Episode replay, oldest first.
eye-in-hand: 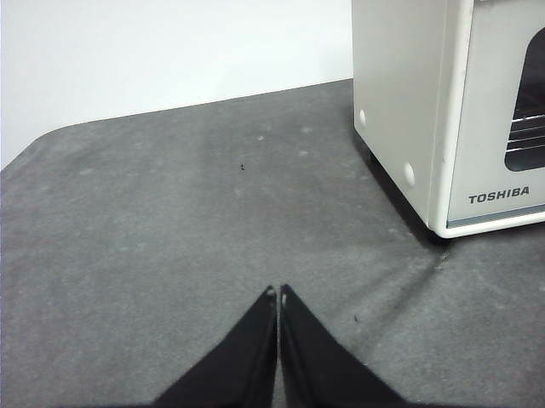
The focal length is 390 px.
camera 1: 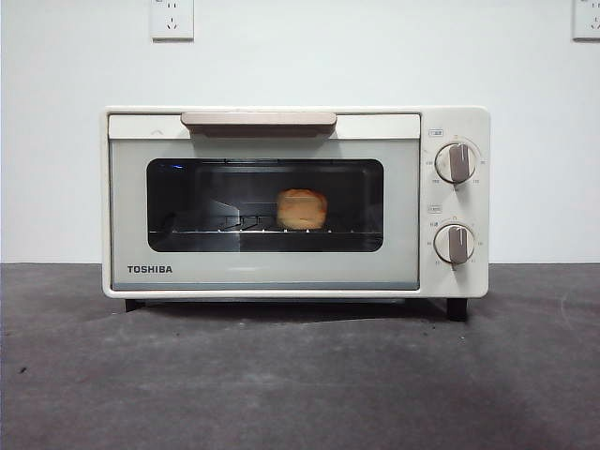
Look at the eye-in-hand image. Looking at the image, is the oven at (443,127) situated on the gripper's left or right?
Right.

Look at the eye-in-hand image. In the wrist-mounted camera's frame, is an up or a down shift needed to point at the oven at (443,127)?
Up.

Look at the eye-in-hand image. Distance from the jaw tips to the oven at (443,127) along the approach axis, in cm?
Approx. 13cm.

